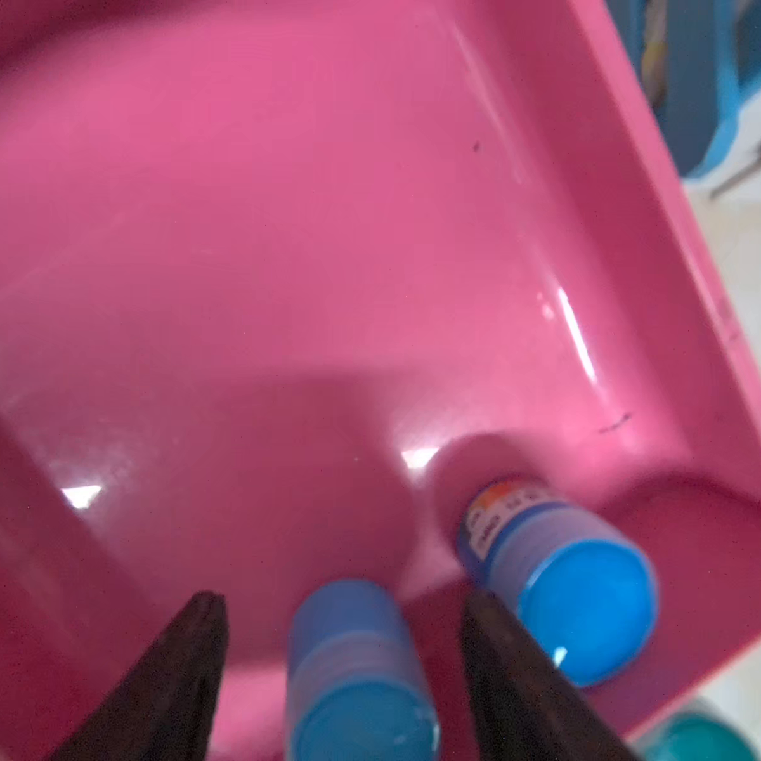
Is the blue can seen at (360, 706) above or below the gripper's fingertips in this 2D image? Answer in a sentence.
The blue can seen at (360, 706) appears below the gripper's fingertips in the 2D image.
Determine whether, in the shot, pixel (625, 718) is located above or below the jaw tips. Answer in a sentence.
Pixel (625, 718) appears below the jaw tips in the shot.
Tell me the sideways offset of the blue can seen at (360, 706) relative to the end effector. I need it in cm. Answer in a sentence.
That's 0.4 cm right.
